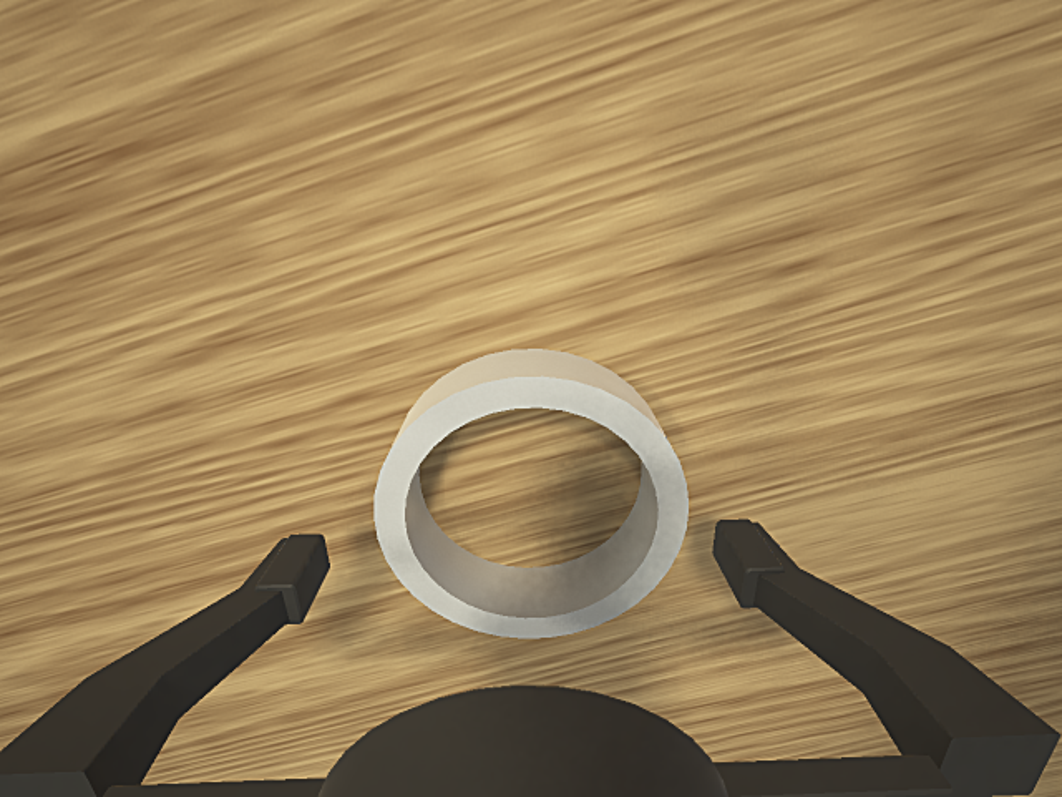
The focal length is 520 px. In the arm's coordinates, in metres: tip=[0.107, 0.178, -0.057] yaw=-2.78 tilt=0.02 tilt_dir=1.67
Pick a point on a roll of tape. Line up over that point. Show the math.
Roll of tape: pixel (543, 588)
Spot straight below the gripper: (521, 474)
Error right in the image ≈ 0.006 m
Error up in the image ≈ -0.040 m
Image right, in the arm's axes = (cos(yaw), sin(yaw)) = (cos(-2.78), sin(-2.78)) = (-0.935, -0.354)
Image up, in the arm's axes = (-sin(yaw), cos(yaw)) = (0.354, -0.935)
Move = error right * image right + error up * image up = 0.006 * (-0.935, -0.354) + (-0.040) * (0.354, -0.935) = (-0.020, 0.035) m
Goal = tip + move = (0.107, 0.178) + (-0.020, 0.035) = (0.087, 0.213) m
Length of the move = sqrt((-0.020)^2 + 0.035^2) = 0.040 m
Lined up before the move (within 0.02 m)? 0.040 >= 0.02, so no
